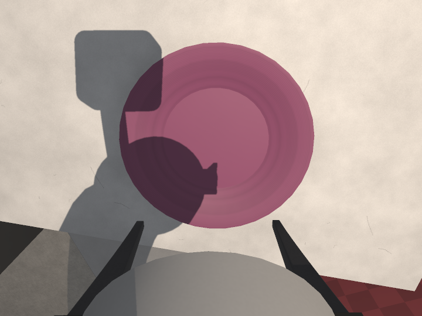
The spot at pixel (367,91) lies at roughly 28.0 cm from the camera.
The distance from the camera to the plate seen at (216,135) is 29.5 cm.
Along the camera's viewing axis, the spot at pixel (315,260) is 34.8 cm out.
Checking the spot at pixel (219,15) against the spot at pixel (133,222), the farther from the camera turns out to be the spot at pixel (133,222).
